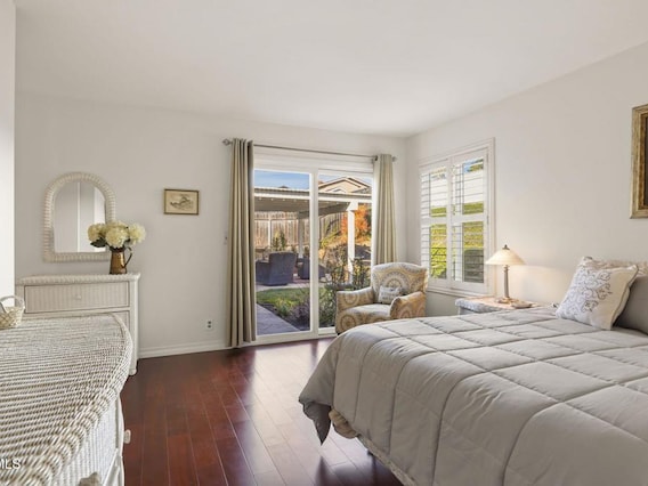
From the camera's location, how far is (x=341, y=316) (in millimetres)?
4371

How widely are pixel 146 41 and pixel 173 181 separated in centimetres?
178

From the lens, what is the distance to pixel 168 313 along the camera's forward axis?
14.5ft

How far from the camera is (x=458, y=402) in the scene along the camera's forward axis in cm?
146

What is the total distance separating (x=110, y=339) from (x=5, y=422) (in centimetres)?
57

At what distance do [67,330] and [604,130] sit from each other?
3.65 m

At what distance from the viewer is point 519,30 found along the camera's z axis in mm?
2662

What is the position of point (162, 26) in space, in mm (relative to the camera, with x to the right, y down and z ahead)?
(-1036, -1390, 2665)

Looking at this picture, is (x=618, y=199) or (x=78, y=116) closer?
(x=618, y=199)

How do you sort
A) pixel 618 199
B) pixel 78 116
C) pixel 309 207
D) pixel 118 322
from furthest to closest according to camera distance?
pixel 309 207 > pixel 78 116 > pixel 618 199 > pixel 118 322

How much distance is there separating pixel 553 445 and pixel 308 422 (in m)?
1.89

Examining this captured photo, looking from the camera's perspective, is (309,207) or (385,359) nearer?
(385,359)

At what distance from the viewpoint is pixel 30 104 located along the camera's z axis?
12.9 feet

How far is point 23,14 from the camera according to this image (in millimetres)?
2531

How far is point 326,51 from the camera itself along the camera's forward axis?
9.85 feet

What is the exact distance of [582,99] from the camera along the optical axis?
10.7 ft

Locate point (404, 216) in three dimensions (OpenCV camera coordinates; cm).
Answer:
(110, -36, 553)

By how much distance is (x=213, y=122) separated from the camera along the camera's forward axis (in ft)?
15.0

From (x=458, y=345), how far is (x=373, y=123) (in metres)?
3.48

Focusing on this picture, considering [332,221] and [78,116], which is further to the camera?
[332,221]

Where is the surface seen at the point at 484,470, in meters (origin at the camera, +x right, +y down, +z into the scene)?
(0.50, 0.71, 1.27)

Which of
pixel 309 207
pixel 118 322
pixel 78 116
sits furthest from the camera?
pixel 309 207

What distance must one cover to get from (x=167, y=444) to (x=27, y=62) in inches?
119
